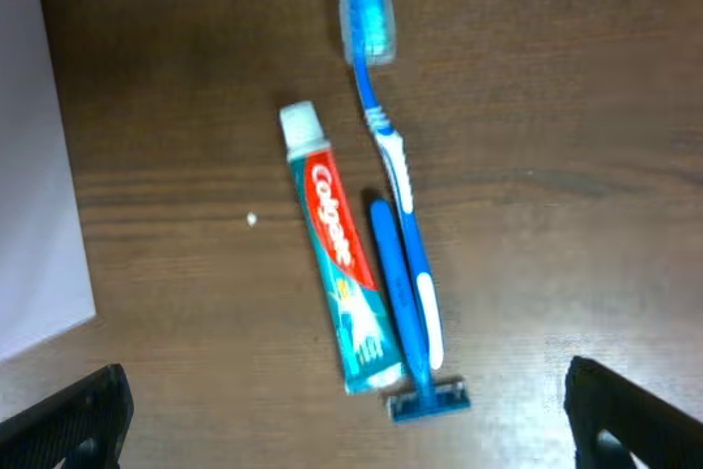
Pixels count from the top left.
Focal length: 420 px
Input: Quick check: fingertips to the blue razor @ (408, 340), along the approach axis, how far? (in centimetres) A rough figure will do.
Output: ~10 centimetres
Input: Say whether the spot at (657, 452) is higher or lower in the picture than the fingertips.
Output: Lower
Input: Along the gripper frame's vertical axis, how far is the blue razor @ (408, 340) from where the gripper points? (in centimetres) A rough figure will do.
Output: Down 6 centimetres
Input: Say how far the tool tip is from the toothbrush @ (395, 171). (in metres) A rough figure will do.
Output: ~0.13 metres
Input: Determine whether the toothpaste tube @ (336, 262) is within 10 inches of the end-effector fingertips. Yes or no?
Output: Yes
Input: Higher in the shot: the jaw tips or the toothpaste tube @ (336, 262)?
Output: The toothpaste tube @ (336, 262)
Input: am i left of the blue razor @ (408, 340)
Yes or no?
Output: Yes
